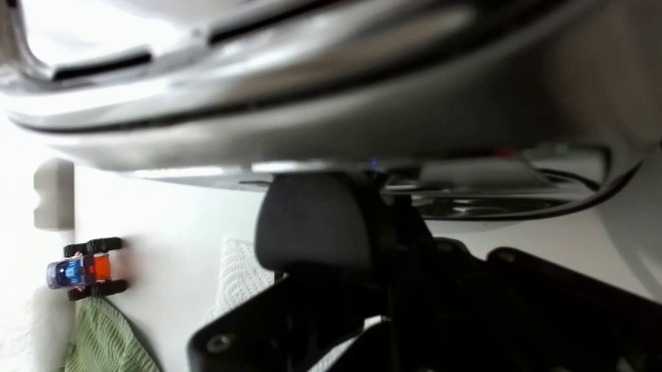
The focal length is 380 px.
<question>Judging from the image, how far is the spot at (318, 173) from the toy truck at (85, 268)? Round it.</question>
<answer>0.31 meters</answer>
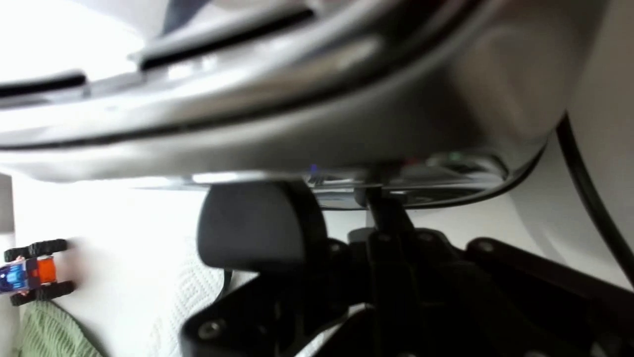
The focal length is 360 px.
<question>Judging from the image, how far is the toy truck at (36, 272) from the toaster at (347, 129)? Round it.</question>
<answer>0.36 meters</answer>
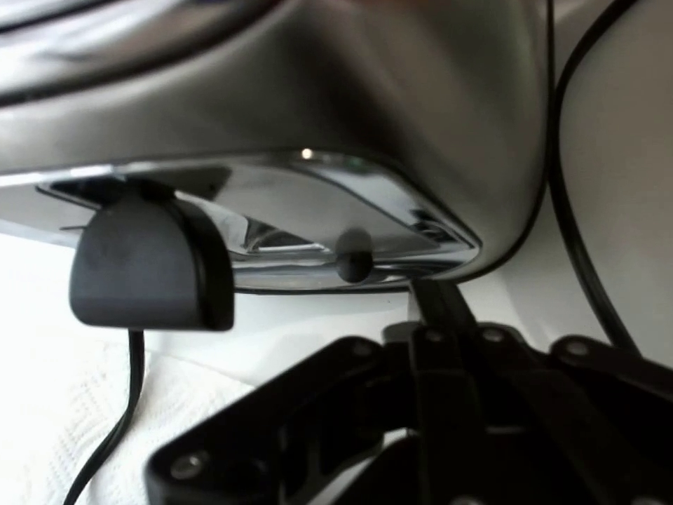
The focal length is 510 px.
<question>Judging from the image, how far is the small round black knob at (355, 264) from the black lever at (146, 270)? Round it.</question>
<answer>0.09 meters</answer>
